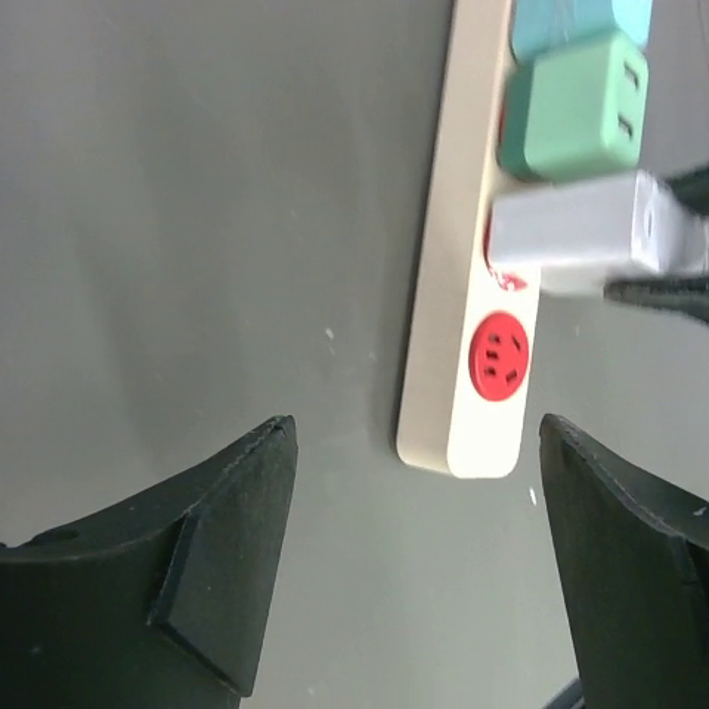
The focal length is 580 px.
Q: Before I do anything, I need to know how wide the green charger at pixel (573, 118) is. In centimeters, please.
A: 4.9 cm
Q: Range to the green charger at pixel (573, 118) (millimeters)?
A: 194 mm
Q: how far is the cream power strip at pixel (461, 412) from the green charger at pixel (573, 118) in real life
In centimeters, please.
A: 11.0 cm
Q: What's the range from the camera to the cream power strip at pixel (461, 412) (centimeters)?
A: 21.8 cm
